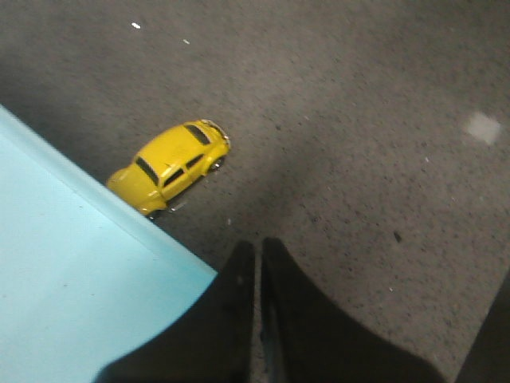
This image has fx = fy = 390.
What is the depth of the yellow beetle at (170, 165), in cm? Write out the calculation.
True size ≈ 4.5 cm
Opposite edges: (151, 140), (186, 186)
Size in pixels = √((186 - 151)² + (186 - 140)²) = 58 px
Distance from the camera = focal length × true size / size in pixels = 390 × 4.5 / 58 = 30.3 cm
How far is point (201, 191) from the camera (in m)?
0.33
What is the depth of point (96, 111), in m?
0.36
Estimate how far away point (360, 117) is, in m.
0.36
